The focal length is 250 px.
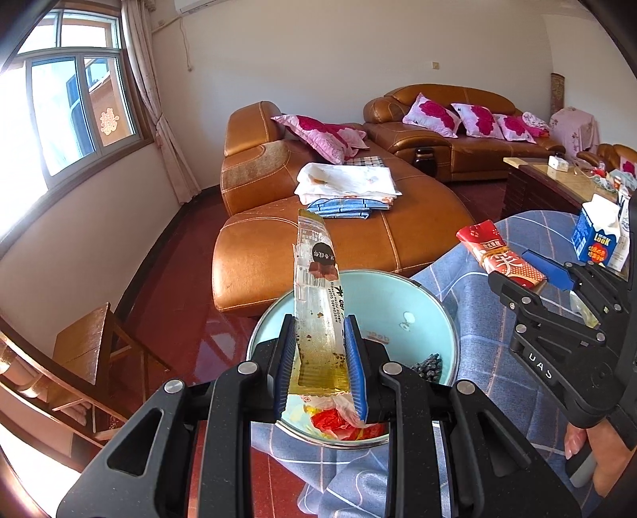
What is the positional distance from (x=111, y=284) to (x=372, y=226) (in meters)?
1.510

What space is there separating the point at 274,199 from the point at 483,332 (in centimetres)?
98.2

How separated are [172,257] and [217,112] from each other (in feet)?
4.757

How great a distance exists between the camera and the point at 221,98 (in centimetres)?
185.1

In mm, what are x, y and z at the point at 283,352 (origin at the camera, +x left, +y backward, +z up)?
(13, -88, -34)

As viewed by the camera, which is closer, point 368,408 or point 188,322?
point 368,408

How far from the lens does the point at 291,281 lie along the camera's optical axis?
73.5 centimetres

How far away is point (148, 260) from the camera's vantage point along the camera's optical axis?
153.2 cm

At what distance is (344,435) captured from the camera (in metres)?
0.239

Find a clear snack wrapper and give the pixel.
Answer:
(316,295)

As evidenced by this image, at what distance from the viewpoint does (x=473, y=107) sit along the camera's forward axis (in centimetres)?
167.1

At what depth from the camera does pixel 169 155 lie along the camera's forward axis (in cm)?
181.8

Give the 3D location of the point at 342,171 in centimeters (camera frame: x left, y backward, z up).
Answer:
(-10.5, -102.7, 39.8)

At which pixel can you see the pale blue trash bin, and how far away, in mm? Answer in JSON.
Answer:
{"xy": [433, 318], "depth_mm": 254}

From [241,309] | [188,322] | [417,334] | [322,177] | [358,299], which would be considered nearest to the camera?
[417,334]

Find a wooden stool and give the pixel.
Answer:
(85, 342)

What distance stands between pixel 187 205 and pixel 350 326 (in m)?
2.553

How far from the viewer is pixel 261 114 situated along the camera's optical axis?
1169mm

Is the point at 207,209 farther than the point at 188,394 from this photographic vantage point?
Yes

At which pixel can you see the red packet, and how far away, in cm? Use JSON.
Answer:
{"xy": [499, 255], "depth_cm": 16.7}

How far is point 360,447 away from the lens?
0.152m
